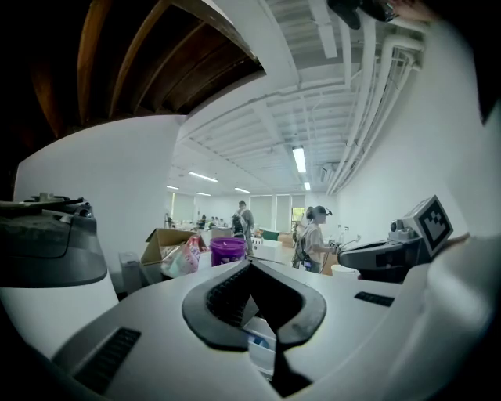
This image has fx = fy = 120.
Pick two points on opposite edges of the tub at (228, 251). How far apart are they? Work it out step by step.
True span ≈ 13.9 cm
Edge pixels: (211, 252), (245, 248)
Span in the image = sqrt((245 - 211)^2 + (252 - 248)^2) = 34 px
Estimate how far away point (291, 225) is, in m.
5.034
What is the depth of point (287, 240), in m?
4.451
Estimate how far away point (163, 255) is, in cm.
83.5
